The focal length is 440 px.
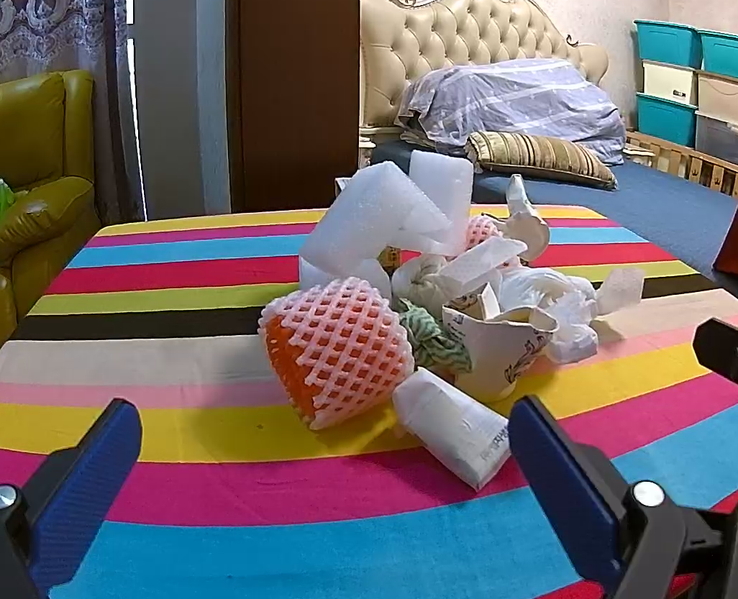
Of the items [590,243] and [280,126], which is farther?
[280,126]

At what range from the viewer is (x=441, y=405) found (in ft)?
0.751

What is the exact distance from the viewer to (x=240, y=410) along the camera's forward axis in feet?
0.859

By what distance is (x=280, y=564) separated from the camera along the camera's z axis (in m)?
0.174

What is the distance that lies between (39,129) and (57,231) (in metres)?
0.615

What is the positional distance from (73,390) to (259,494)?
0.164 metres

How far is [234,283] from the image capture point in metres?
0.411

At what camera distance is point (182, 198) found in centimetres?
158.5

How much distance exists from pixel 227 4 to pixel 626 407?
0.889m

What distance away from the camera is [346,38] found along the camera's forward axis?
2.602ft

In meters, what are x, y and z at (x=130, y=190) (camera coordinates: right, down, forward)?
(-0.991, -0.453, 1.619)

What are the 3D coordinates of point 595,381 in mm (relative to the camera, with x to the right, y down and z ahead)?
(170, 62, 298)

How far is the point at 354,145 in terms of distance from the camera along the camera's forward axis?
91.2cm

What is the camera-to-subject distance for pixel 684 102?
2.486 meters

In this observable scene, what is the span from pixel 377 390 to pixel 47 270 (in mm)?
991

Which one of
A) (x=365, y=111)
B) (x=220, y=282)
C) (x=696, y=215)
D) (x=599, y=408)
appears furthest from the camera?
(x=365, y=111)

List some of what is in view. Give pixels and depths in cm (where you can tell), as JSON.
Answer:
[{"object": "pink foam net sleeve", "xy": [336, 358]}, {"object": "crumpled printed paper cup", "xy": [500, 344], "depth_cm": 25.5}, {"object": "flat white paper packet", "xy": [454, 431], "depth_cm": 22.1}]

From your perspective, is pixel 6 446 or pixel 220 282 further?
pixel 220 282
